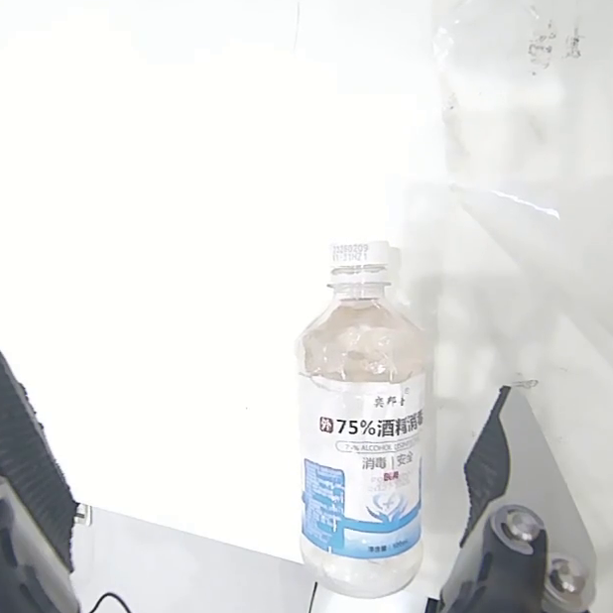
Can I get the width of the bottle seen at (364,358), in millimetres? 60 millimetres
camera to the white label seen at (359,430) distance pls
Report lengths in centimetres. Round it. 22 centimetres
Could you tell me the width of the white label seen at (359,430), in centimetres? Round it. 6 centimetres
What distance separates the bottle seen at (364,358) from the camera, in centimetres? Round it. 22 centimetres
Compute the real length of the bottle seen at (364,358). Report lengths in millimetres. 174 millimetres
